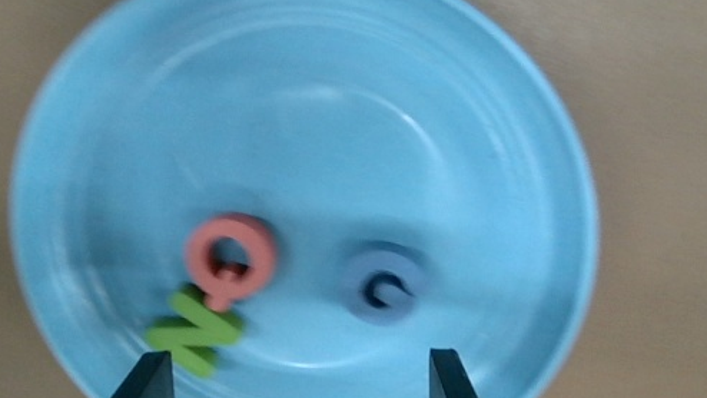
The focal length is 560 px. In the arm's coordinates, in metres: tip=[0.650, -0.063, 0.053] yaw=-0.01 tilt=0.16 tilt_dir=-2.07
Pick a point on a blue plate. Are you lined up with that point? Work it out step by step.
Blue plate: at (315, 93)
Going straight down, the gripper lands at: (317, 290)
Gap right in the image: about 0.001 m
Gap up in the image: about 0.076 m
Image right, in the arm's axes = (cos(yaw), sin(yaw)) = (cos(-0.01), sin(-0.01)) = (1.000, -0.010)
Image up, in the arm's axes = (-sin(yaw), cos(yaw)) = (0.010, 1.000)
Move = gap right * image right + gap up * image up = 0.001 * (1.000, -0.010) + 0.076 * (0.010, 1.000) = (0.002, 0.076) m
Target = tip + move = (0.650, -0.063) + (0.002, 0.076) = (0.652, 0.013) m
Distance to move = sqrt(0.002^2 + 0.076^2) = 0.076 m
Lined up (within 0.02 m)? 0.076 >= 0.02, so no
